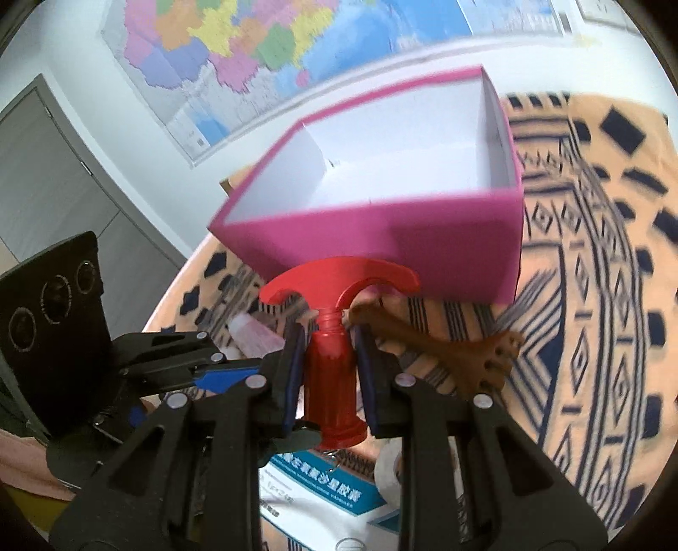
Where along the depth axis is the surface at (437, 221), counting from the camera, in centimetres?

About 12.7cm.

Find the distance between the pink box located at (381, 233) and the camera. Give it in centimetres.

About 15.5cm.

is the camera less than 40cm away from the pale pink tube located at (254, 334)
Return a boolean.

True

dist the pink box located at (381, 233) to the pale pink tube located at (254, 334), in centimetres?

About 15.6cm.

